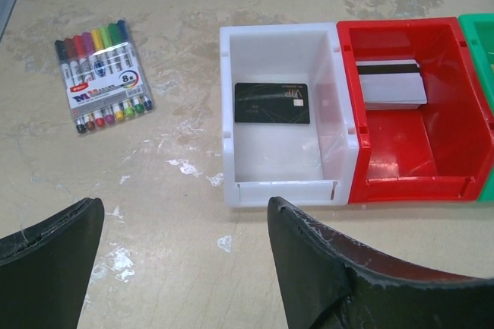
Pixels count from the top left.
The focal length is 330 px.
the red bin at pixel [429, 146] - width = 119 mm
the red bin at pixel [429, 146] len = 182 mm
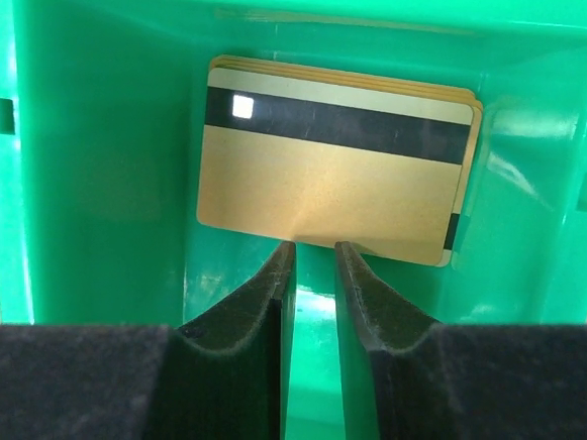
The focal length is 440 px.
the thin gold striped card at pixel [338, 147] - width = 59 mm
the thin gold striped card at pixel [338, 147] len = 87 mm
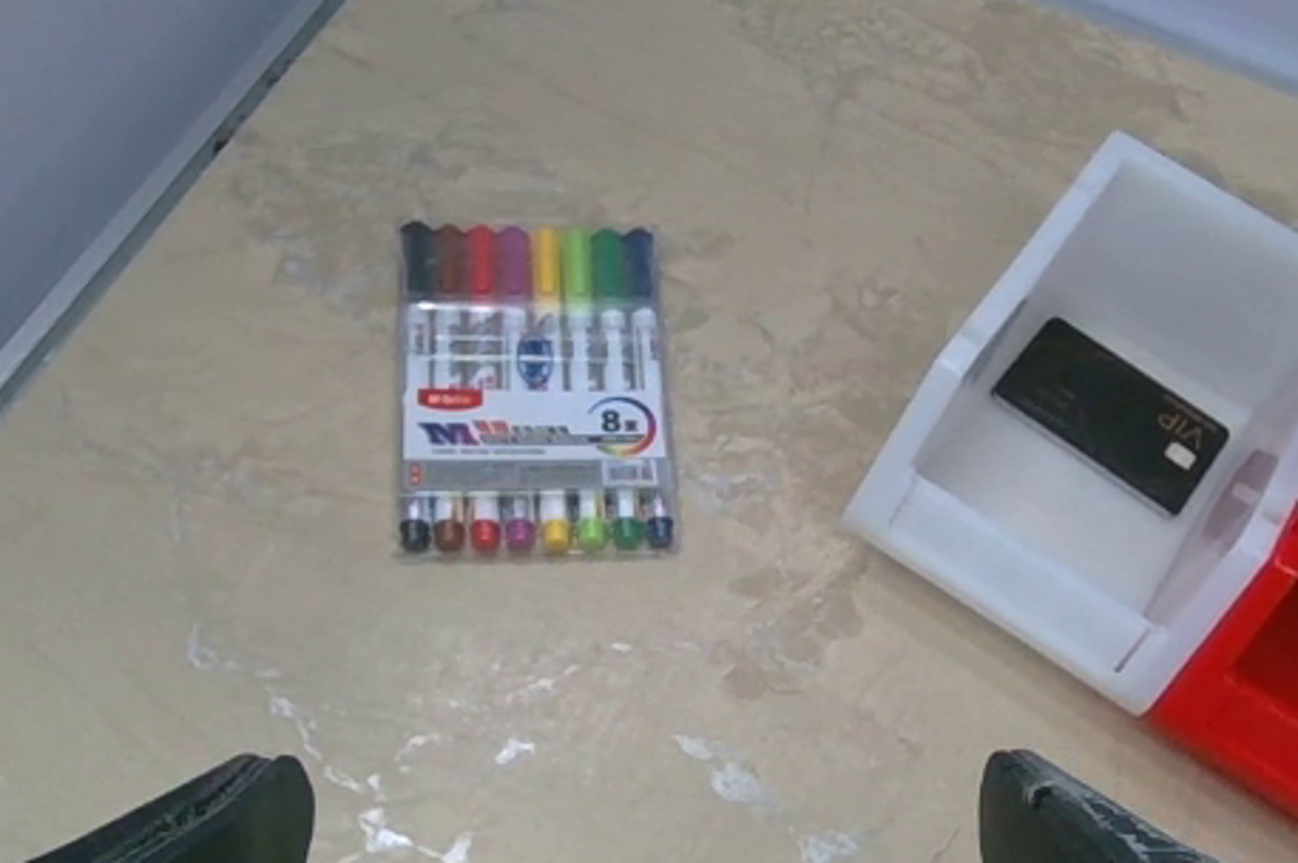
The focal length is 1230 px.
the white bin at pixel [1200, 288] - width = 118 mm
